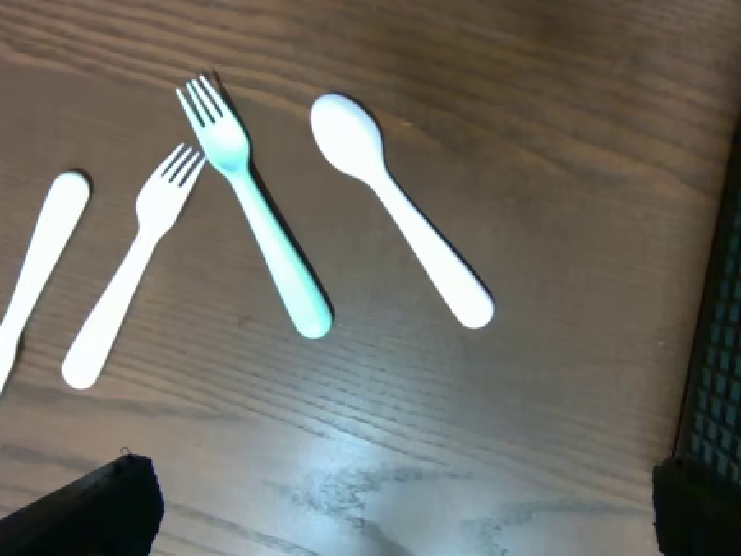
In the camera view, which way is the white spoon at (400, 208) from the mint fork at (257, 214): left or right?
right
Would advancing the gripper 160 millimetres along its pointing direction leave the fingertips short of the point level with the white spoon at (400, 208)?
yep
Does forward motion of 120 millimetres put the gripper's fingertips on the near side of the point level with the mint fork at (257, 214)?
yep
